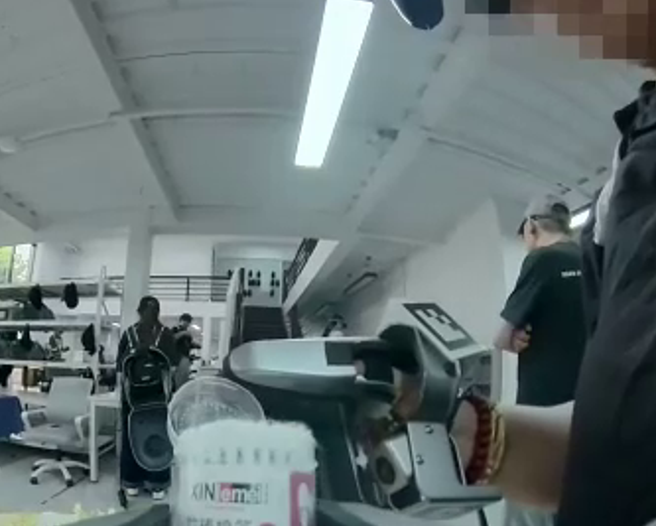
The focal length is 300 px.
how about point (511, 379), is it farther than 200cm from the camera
yes

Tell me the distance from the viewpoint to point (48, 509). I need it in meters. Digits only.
0.873

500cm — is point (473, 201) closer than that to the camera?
yes

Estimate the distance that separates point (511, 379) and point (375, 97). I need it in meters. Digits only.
2.622

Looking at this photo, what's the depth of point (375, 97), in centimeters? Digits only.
217.1

